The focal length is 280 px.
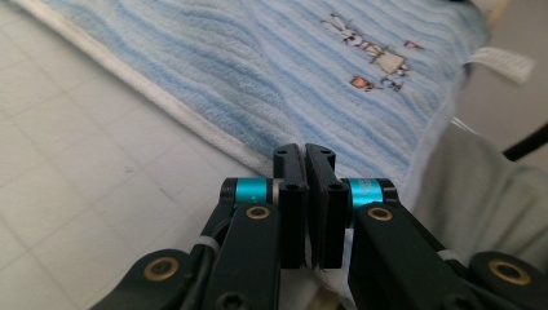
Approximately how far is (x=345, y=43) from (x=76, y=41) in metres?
0.146

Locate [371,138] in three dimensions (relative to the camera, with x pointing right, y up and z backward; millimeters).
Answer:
(45, 7, -128)

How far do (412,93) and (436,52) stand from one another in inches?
2.24

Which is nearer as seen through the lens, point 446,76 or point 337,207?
point 337,207

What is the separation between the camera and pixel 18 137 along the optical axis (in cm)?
10.1

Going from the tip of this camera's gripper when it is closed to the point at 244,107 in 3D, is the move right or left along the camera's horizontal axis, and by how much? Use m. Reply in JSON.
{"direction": "left", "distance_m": 0.023}

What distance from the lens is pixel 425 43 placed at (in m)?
0.198

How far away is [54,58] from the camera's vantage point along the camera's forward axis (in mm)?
121

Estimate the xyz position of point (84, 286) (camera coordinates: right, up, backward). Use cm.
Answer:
(-5.7, -3.9, -8.3)

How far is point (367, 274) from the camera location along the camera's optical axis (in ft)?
0.223

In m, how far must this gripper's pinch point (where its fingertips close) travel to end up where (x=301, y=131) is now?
0.019

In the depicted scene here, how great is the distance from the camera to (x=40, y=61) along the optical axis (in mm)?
119

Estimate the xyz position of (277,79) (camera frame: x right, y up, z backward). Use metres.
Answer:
(0.002, 0.038, -0.142)

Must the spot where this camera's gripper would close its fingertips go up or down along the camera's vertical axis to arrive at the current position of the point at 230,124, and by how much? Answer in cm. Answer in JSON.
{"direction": "up", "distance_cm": 2.1}

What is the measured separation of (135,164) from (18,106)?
0.050m

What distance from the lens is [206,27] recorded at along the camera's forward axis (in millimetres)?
149

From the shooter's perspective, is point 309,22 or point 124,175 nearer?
point 124,175

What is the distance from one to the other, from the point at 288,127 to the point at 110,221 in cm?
7.2

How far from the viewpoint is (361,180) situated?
0.083 m

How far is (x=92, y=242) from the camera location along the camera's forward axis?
89 millimetres

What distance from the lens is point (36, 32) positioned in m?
0.126

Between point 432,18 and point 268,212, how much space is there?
23.1 cm

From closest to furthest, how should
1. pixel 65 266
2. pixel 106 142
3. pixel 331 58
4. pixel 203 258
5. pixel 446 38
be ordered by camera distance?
pixel 203 258, pixel 65 266, pixel 106 142, pixel 331 58, pixel 446 38

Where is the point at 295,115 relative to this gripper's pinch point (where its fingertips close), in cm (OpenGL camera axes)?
(0.0, 2.5, -1.5)

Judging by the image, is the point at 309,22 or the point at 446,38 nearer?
the point at 309,22

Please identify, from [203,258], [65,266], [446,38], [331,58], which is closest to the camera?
[203,258]

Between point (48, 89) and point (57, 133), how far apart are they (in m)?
0.023
